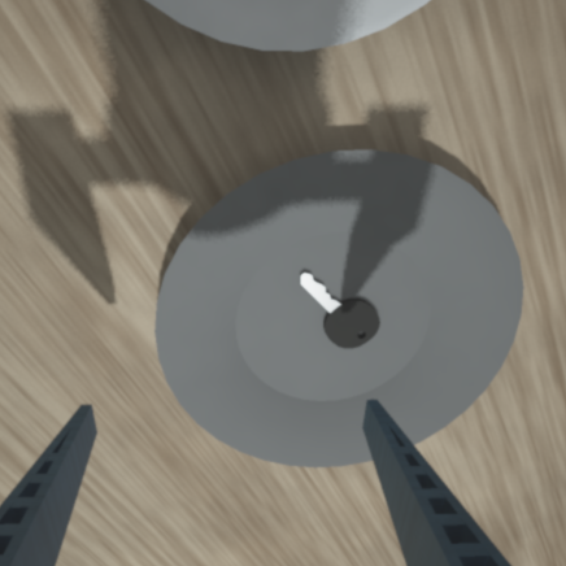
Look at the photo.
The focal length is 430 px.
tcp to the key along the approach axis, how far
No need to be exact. To be level with the key, the gripper must still advance 5 cm.
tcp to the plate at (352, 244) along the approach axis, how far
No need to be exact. To be level with the plate at (352, 244), the gripper must still advance 5 cm.
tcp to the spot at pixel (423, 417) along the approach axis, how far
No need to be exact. To be level with the spot at pixel (423, 417), the gripper must still advance 4 cm.
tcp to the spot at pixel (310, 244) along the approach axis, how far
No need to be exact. To be level with the spot at pixel (310, 244), the gripper must still advance 5 cm.
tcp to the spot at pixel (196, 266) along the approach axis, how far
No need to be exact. To be level with the spot at pixel (196, 266), the gripper must still advance 4 cm.
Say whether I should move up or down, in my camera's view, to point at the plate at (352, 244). For pointing at the plate at (352, 244), the required shift in the wrist image is up.
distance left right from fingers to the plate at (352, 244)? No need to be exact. I need to move sideways to line up with the plate at (352, 244), and the move is 5 cm right.
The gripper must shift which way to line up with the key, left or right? To reach the key, the hand has to go right.
